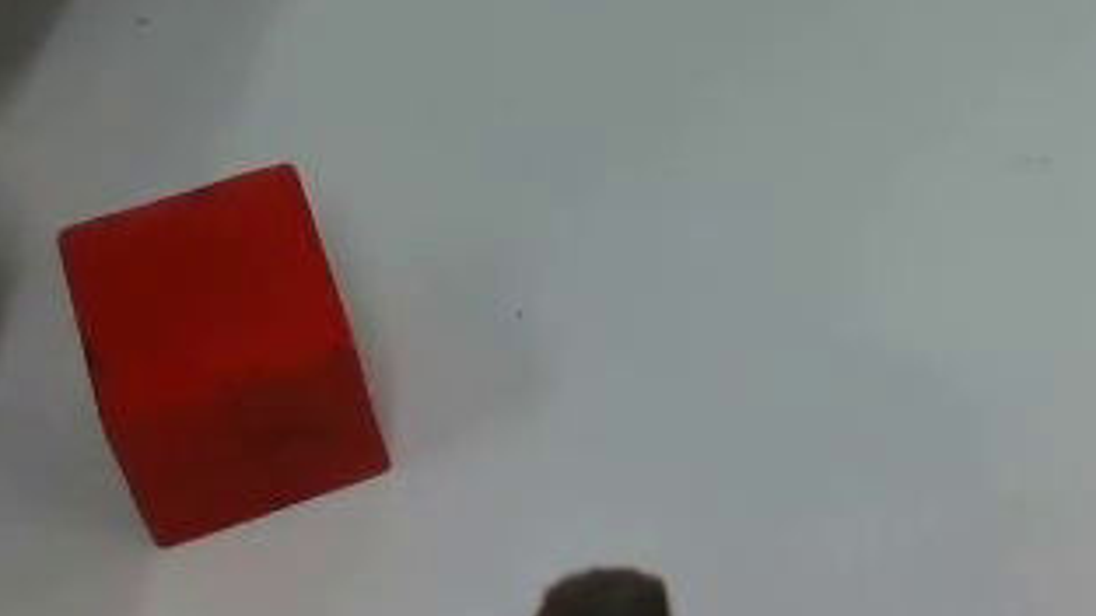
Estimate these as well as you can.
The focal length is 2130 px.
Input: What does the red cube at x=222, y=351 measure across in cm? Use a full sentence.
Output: Side to side, the width of the red cube at x=222, y=351 is about 4.7 centimetres.
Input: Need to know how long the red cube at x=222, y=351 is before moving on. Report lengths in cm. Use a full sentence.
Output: The estimate for the length of the red cube at x=222, y=351 is 6.7 centimetres.
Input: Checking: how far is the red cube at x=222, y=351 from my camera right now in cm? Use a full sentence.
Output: The range from the camera to the red cube at x=222, y=351 is 40.1 centimetres.
